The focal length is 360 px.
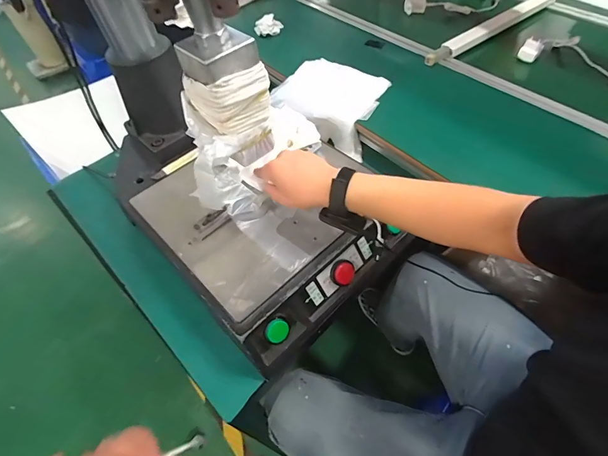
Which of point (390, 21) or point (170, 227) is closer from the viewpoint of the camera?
point (170, 227)

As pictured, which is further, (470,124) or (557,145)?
(470,124)

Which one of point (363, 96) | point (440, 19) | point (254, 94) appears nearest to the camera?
point (254, 94)

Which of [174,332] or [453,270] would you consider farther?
[453,270]

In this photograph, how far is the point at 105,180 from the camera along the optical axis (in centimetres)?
86.9

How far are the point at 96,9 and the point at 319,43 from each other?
589 millimetres

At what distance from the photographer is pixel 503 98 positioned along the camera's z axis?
2.441 ft

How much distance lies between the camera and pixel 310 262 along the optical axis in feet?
1.850

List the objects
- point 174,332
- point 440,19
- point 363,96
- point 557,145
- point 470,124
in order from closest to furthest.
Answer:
1. point 174,332
2. point 557,145
3. point 470,124
4. point 363,96
5. point 440,19

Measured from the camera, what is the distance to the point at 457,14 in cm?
99.6

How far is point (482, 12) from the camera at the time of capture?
3.258ft

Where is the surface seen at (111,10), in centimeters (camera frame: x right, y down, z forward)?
(-31.4, -35.8, 61.1)

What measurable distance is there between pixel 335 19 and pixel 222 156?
81.5 centimetres

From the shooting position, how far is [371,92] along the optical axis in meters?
0.836

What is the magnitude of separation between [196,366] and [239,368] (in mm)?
68

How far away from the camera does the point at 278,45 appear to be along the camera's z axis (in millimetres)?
1042

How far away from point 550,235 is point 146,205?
2.021 ft

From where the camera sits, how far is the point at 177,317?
0.621m

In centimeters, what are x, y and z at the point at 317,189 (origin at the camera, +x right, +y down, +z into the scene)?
(2.0, -5.4, 50.9)

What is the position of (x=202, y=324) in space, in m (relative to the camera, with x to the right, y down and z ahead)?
(-0.171, 0.163, 0.620)

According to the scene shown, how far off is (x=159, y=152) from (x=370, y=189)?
49.7 cm

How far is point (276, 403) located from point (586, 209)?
1.753ft

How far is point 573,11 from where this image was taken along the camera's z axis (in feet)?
3.079
